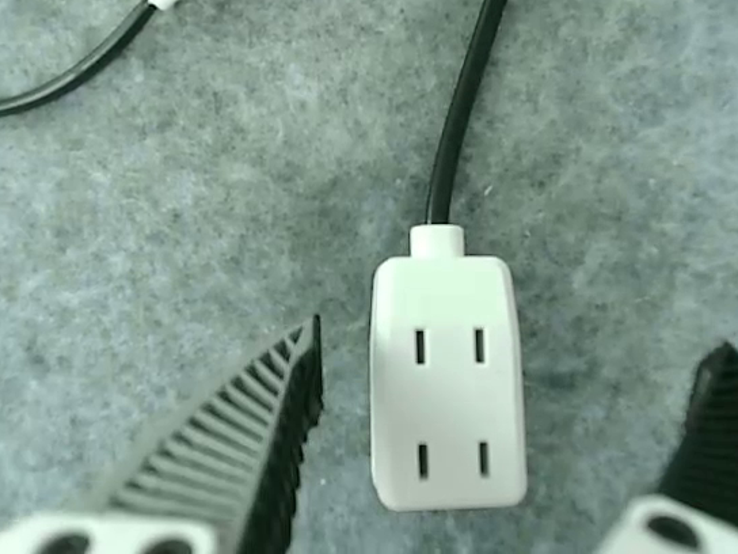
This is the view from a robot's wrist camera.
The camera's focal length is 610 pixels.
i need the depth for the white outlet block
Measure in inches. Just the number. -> 4.3
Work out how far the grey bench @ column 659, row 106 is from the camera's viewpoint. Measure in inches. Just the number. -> 5.1
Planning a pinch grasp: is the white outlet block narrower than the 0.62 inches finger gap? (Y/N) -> N
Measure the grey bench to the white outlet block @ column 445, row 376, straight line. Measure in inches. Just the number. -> 2.8
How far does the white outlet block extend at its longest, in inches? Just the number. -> 2.0
